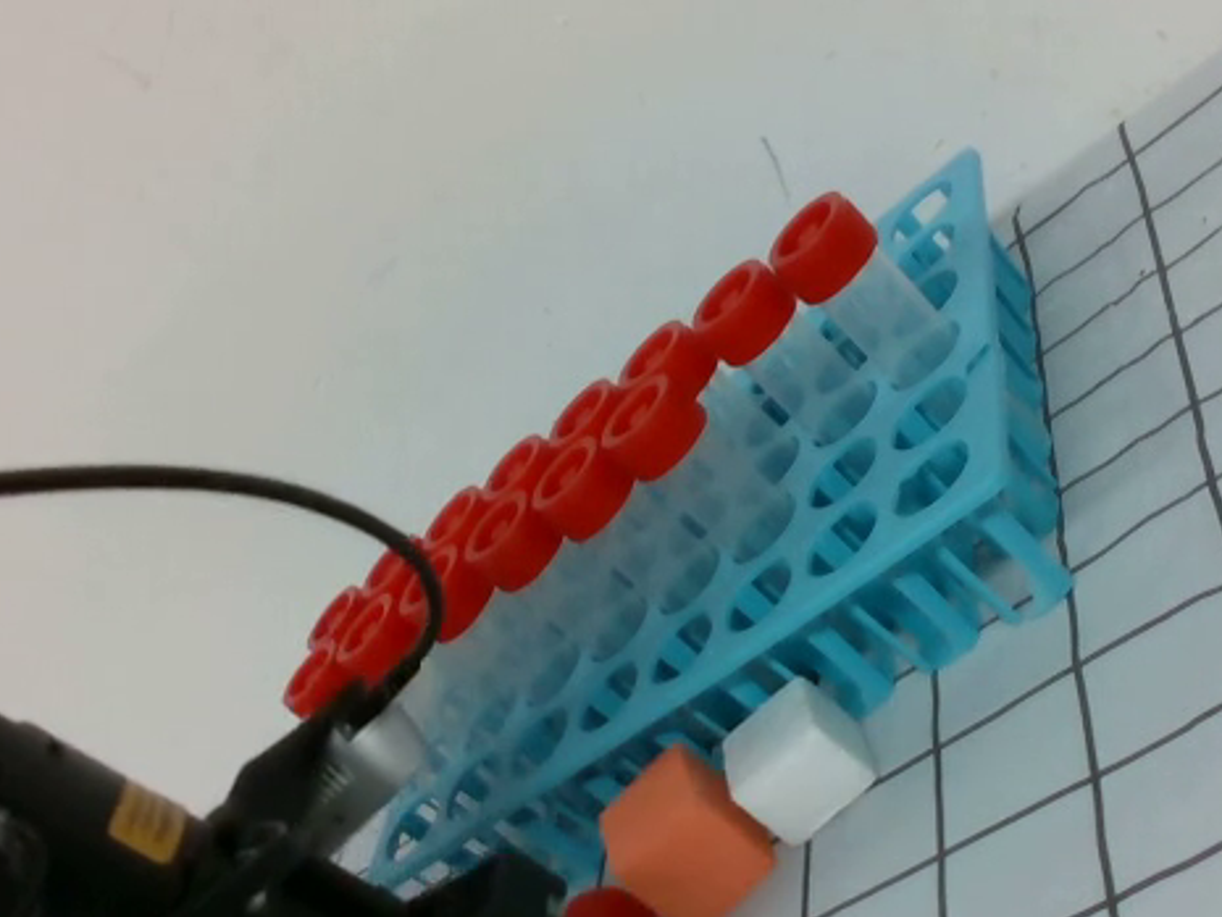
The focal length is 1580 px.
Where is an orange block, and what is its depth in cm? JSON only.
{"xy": [684, 847], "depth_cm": 42.8}
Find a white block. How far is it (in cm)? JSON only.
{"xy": [800, 760], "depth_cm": 41.9}
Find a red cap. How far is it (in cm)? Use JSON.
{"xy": [829, 240], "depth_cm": 43.1}
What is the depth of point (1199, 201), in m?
0.490
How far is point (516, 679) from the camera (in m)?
0.501
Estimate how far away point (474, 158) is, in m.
0.589
